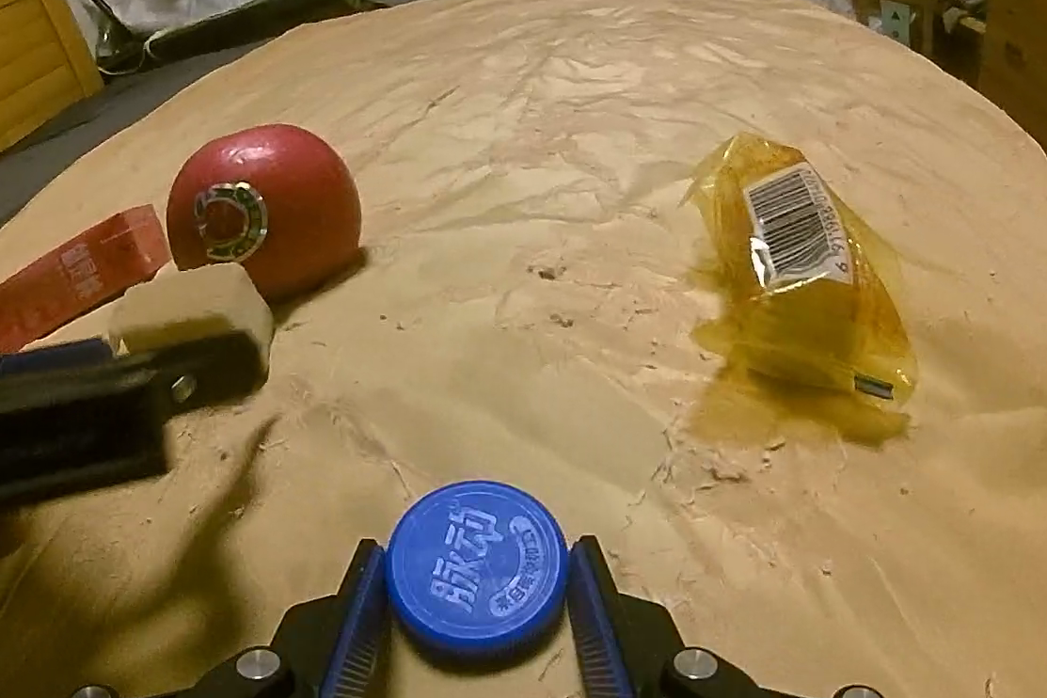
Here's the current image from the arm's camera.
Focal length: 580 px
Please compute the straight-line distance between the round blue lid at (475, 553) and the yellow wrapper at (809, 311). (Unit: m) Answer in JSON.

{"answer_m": 0.097}

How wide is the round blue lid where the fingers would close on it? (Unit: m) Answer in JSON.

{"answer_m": 0.035}

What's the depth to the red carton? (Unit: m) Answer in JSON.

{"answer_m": 0.233}

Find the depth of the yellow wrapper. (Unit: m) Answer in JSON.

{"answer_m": 0.123}

